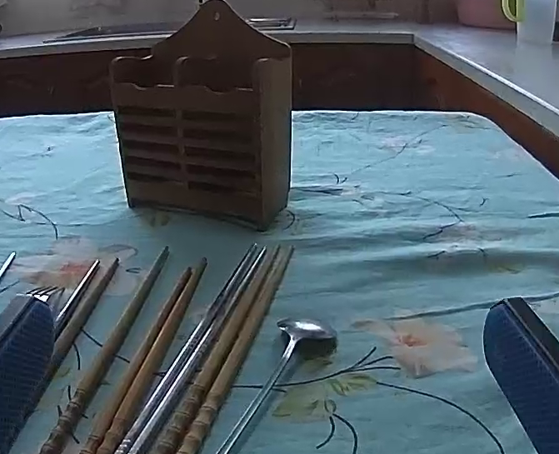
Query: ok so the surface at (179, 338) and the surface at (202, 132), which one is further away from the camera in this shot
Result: The surface at (202, 132)
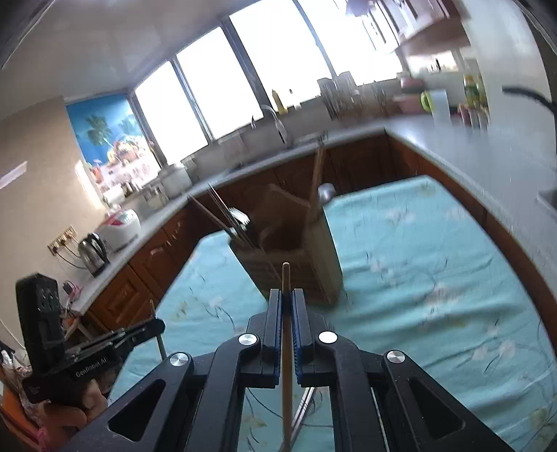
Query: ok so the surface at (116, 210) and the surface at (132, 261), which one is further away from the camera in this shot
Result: The surface at (116, 210)
